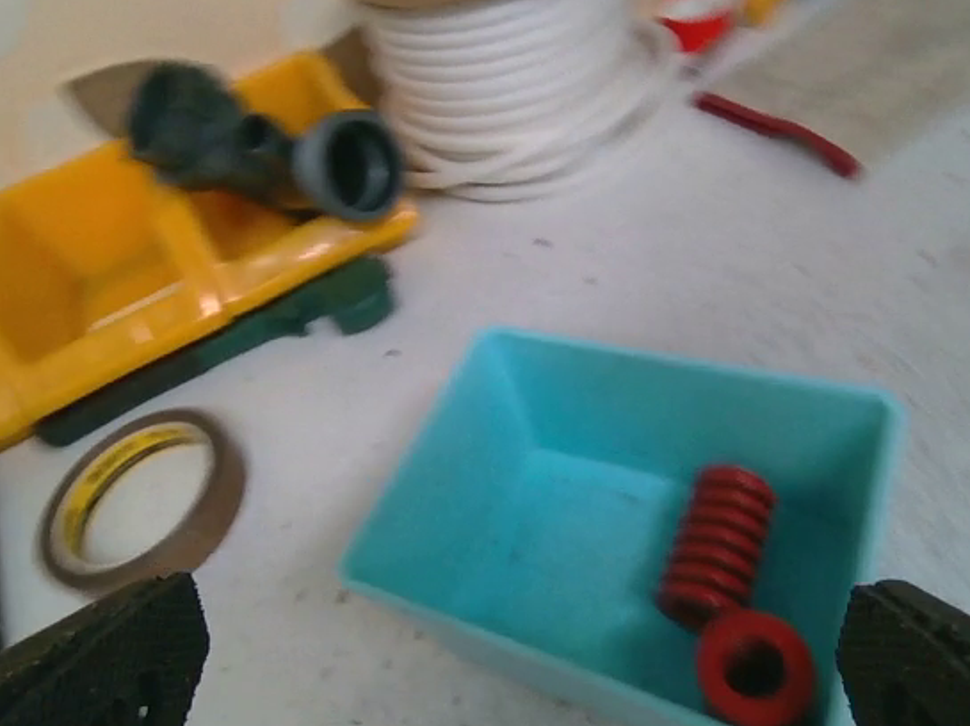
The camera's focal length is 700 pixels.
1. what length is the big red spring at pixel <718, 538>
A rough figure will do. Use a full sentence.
At its longest, the big red spring at pixel <718, 538> measures roughly 6 cm.
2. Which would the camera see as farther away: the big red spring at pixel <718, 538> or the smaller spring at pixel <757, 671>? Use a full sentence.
Comparing how far the big red spring at pixel <718, 538> and the smaller spring at pixel <757, 671> are from the camera, the farther is the big red spring.
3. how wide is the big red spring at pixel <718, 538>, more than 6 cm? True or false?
False.
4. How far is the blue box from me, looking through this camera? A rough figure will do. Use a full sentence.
The camera's distance to the blue box comes out to 27 cm.
